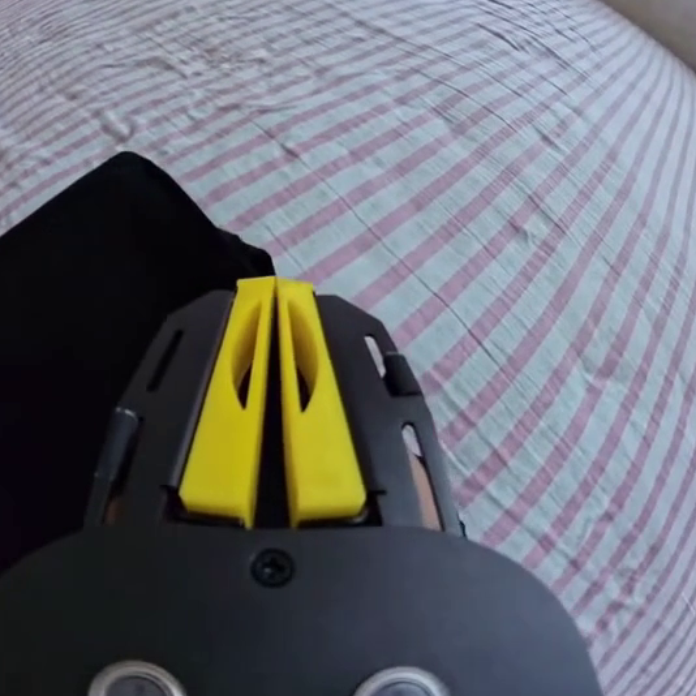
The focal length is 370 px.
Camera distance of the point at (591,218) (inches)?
About 18.6 inches from the camera.
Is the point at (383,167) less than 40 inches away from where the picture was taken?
yes
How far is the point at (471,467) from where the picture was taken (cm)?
33.8 centimetres or so.
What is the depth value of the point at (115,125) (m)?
Around 0.409 metres.
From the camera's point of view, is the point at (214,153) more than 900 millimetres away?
no
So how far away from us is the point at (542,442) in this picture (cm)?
Maybe 35.5 centimetres.
